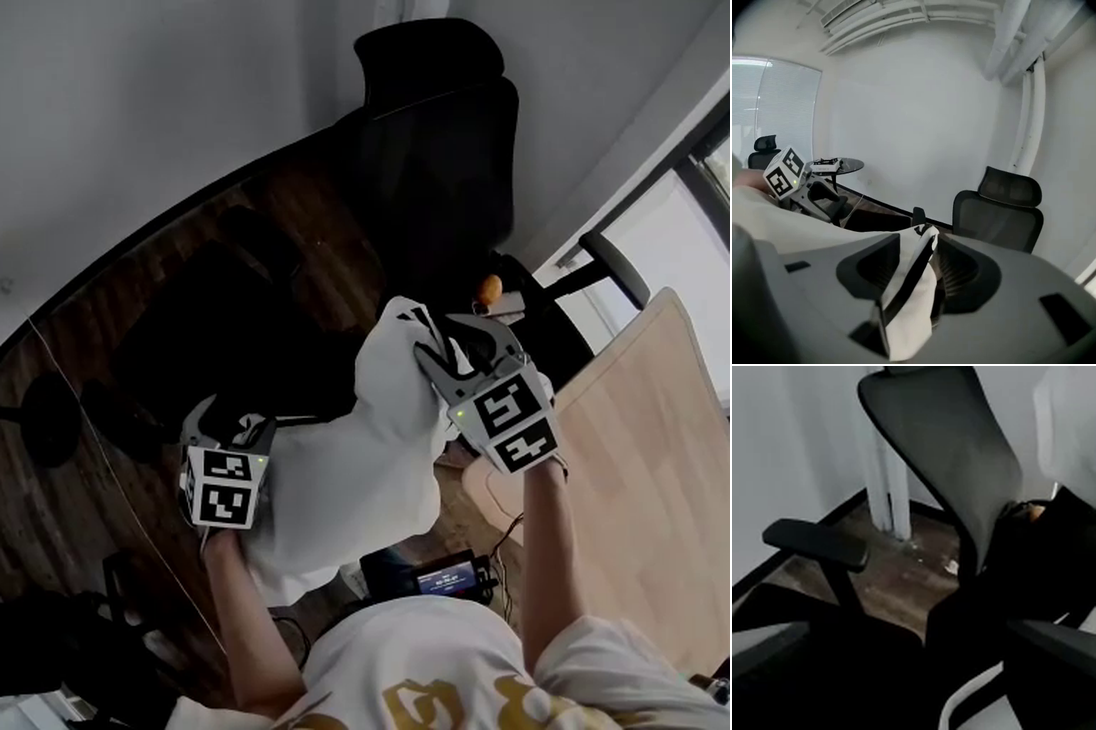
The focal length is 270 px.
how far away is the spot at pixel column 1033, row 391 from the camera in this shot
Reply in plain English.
Along the camera's viewing axis, the spot at pixel column 1033, row 391 is 81.9 cm out.

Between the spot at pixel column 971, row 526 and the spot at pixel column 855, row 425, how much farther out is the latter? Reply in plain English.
Taking the spot at pixel column 971, row 526 as the reference, the spot at pixel column 855, row 425 is farther away by 58.0 cm.

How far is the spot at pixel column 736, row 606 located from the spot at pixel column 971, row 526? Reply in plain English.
The distance of the spot at pixel column 736, row 606 from the spot at pixel column 971, row 526 is about 129.5 cm.

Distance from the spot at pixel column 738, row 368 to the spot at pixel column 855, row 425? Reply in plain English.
The actual distance between the spot at pixel column 855, row 425 and the spot at pixel column 738, row 368 is close to 58.8 cm.

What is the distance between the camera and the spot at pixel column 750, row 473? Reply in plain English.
The spot at pixel column 750, row 473 has a depth from the camera of 108.2 cm.

